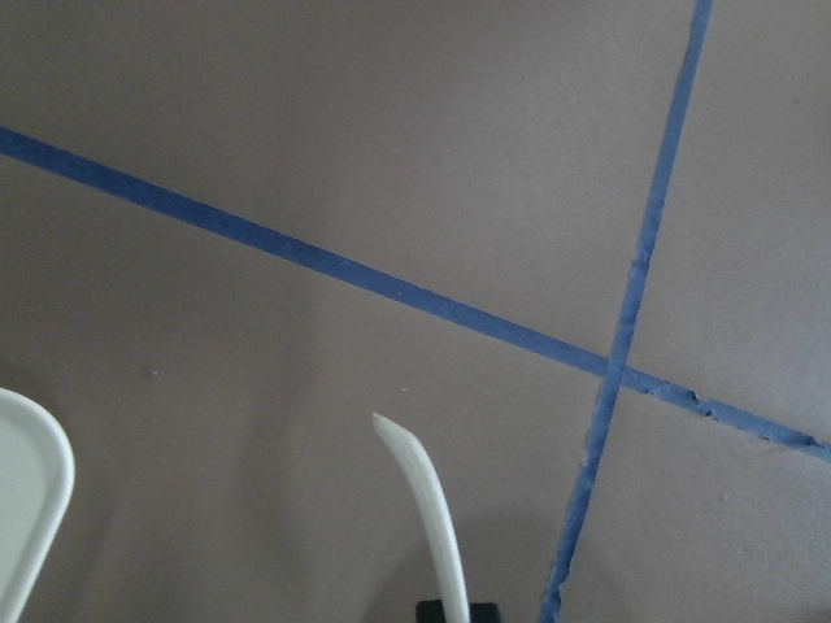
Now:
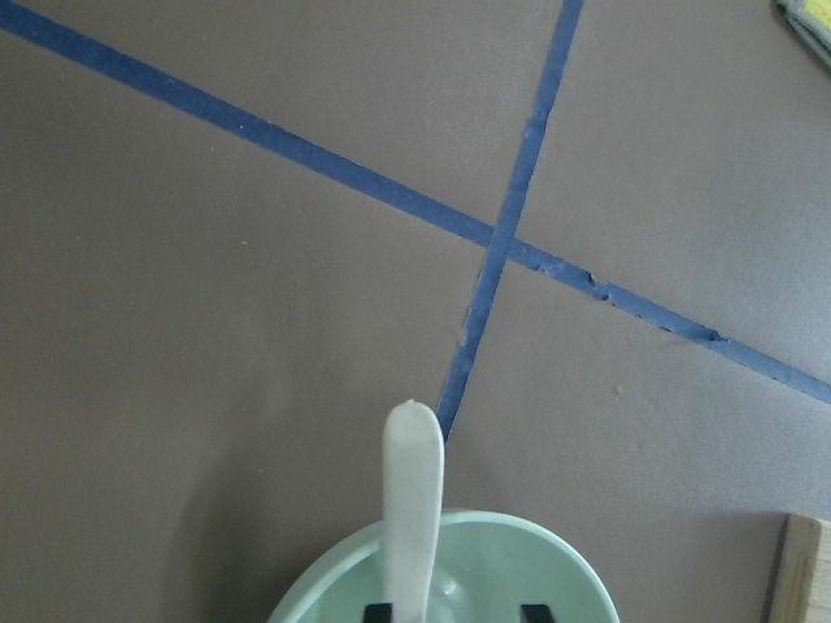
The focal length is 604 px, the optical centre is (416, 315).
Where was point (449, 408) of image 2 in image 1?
[575, 522]
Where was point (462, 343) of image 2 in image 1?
[585, 463]
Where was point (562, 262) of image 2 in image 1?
[669, 384]
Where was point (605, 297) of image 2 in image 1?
[708, 413]
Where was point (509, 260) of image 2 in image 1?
[622, 386]
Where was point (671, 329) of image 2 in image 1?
[770, 437]
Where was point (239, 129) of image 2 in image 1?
[397, 295]
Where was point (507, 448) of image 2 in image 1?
[627, 556]
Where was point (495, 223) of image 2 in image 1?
[608, 355]
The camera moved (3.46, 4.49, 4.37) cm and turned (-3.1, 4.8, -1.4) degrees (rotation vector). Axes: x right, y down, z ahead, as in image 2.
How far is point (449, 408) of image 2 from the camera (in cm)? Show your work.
Same point in image 1: (575, 522)
Lens distortion: small
Without the rotation = (575, 522) rotated by (3.1, -4.8, 1.4) degrees = (515, 486)
Shift in y = 486 - 408 = 78 px
Pixels from centre = 486 - 315 = 171 px
Depth = (focal length · move down - pixels from centre · move ahead) / shift = (604 · 4.49 - 171 · 4.37) / 78 = (2711.96 - 747.27) / 78 = 1964.69 / 78 = 25.2 cm
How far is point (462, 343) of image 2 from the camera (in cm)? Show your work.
Same point in image 1: (585, 463)
Lens distortion: small
Without the rotation = (585, 463) rotated by (3.1, -4.8, 1.4) degrees = (527, 430)
Shift in y = 430 - 343 = 87 px
Pixels from centre = 430 - 315 = 115 px
Depth = (focal length · move down - pixels from centre · move ahead) / shift = (604 · 4.49 - 115 · 4.37) / 87 = (2711.96 - 502.55) / 87 = 2209.41 / 87 = 25.4 cm
